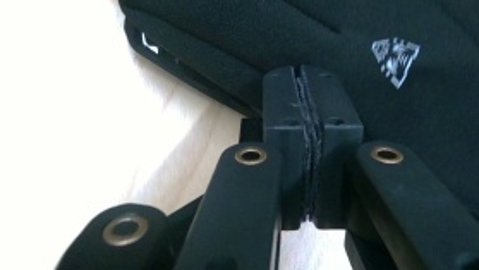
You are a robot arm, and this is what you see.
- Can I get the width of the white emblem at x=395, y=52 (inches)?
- 0.5 inches
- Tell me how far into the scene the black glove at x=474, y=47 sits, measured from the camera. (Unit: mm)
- 112 millimetres
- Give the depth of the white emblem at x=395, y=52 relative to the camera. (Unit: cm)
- 11.2 centimetres
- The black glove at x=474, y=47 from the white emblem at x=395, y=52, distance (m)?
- 0.024 metres
